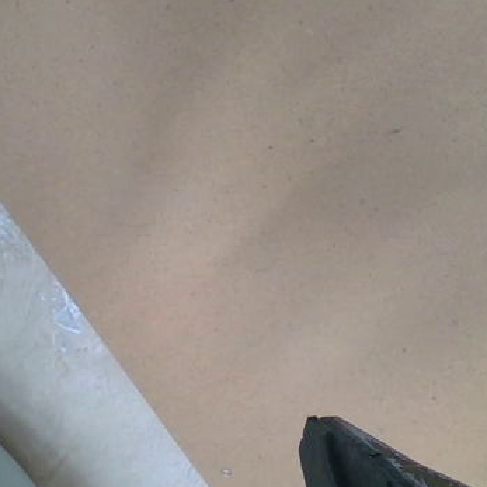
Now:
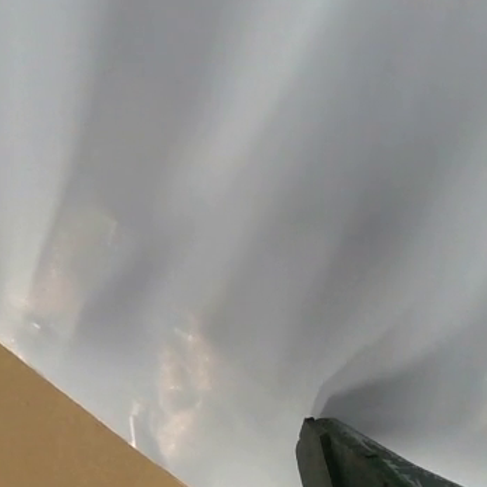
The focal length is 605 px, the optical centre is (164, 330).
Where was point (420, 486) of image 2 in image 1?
on the gripper
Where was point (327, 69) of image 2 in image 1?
out of view
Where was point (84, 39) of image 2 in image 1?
out of view
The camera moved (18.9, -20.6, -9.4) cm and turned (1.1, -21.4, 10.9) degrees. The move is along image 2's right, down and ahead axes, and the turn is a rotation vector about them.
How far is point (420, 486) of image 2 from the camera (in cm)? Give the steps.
Match in image 1: it moves with the camera, so can't triangulate
Depth ≈ 9.7 cm
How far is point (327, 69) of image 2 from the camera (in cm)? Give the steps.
Match in image 1: out of view, so can't triangulate
Depth ≈ 12.0 cm
